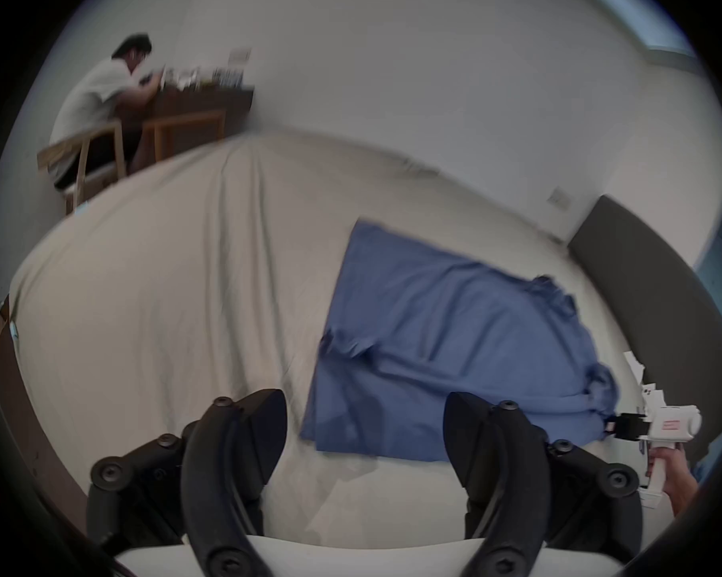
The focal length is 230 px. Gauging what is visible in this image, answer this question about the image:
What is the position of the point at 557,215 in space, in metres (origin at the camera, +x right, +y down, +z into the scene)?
(1.224, -0.464, 1.019)

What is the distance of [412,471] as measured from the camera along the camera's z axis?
15.0 centimetres

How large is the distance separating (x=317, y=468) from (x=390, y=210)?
45.5 cm

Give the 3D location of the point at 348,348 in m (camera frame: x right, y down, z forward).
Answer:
(-0.012, 0.056, 0.207)

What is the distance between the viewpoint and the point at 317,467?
138 millimetres

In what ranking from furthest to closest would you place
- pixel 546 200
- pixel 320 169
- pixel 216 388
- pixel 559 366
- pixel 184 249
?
pixel 546 200, pixel 320 169, pixel 559 366, pixel 184 249, pixel 216 388

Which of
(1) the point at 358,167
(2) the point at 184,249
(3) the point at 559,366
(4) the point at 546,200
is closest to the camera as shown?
(2) the point at 184,249

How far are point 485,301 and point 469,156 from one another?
1071 millimetres

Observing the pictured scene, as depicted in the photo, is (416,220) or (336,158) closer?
(416,220)

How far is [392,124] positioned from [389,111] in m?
0.079

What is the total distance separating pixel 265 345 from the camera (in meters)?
0.194

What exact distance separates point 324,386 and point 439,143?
1269 mm

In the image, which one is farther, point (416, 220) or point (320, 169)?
point (320, 169)

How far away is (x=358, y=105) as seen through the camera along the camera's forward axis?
3.149ft

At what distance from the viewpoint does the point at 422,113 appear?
3.004 ft

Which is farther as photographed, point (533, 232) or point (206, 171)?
point (533, 232)

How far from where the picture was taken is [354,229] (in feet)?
1.169

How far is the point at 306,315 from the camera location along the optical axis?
230 millimetres

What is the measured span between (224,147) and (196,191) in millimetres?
322

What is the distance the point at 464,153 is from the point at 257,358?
1.305 metres

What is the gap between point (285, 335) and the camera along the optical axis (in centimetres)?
20.7

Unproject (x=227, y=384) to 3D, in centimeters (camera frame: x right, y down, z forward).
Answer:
(-11.3, 8.0, 15.9)

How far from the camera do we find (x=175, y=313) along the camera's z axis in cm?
17.9
